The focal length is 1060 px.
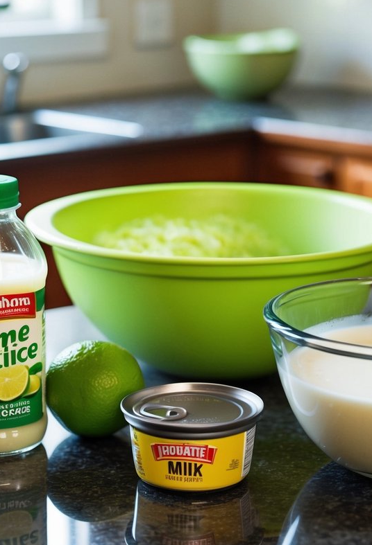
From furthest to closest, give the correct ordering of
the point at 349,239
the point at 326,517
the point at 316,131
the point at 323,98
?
the point at 323,98 > the point at 316,131 > the point at 349,239 > the point at 326,517

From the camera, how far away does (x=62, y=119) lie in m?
2.89

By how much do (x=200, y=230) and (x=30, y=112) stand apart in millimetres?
1998

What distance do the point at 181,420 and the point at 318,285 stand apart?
0.20 meters

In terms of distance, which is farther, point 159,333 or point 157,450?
point 159,333

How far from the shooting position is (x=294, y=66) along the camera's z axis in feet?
11.1

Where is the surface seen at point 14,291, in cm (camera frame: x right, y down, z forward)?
(-13, 2, 83)

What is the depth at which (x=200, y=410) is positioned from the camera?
0.84m

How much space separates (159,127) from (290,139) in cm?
33

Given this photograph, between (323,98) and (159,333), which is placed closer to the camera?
(159,333)

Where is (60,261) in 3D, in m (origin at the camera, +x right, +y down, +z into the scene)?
(-0.13, -0.01, 1.09)

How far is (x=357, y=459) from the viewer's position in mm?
808

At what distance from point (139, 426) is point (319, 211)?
545 millimetres

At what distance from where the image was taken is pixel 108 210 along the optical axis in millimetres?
1263

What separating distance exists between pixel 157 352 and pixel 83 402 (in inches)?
6.6

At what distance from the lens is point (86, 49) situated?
10.6ft

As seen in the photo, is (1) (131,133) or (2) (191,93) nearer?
(1) (131,133)

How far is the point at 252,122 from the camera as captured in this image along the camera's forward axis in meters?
2.75

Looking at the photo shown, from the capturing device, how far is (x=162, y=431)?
78 cm

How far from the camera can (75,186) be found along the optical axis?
2453 mm

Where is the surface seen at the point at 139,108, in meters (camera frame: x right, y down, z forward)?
(-0.13, -0.47, 3.02)

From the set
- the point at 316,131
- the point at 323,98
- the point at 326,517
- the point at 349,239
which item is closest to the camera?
the point at 326,517

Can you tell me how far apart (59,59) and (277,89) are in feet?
2.18
